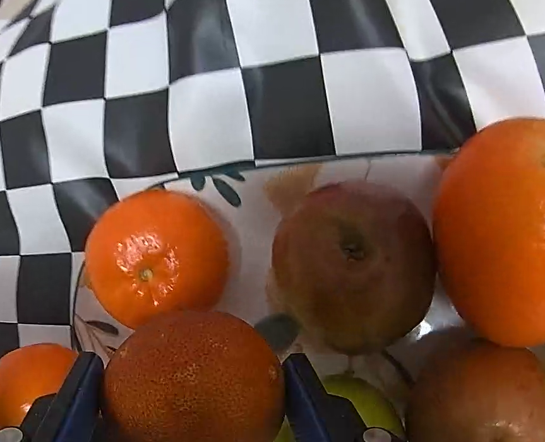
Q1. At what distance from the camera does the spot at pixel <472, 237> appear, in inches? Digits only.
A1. 4.1

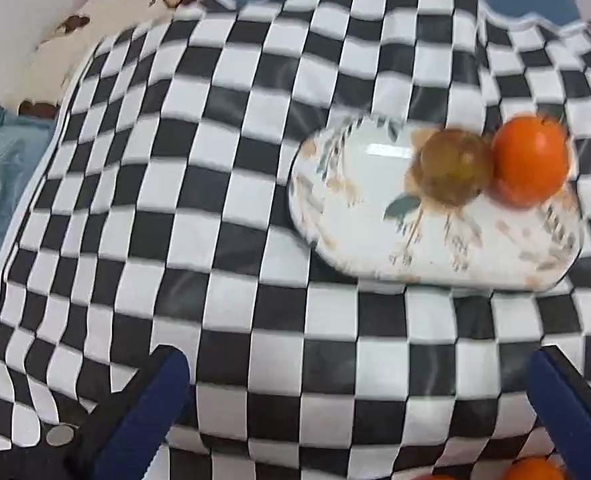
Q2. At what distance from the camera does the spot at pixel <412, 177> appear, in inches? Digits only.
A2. 14.0

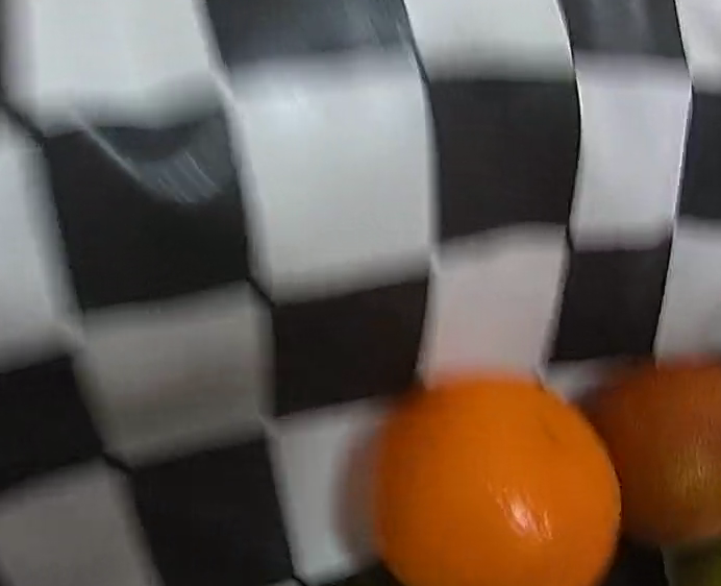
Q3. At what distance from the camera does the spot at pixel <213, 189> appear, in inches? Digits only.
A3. 4.1

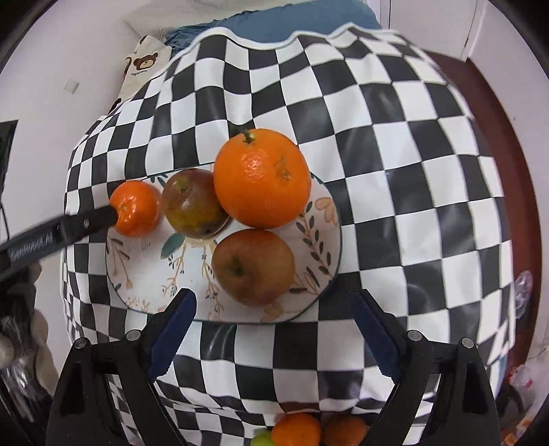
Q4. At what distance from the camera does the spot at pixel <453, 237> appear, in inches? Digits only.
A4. 5.0

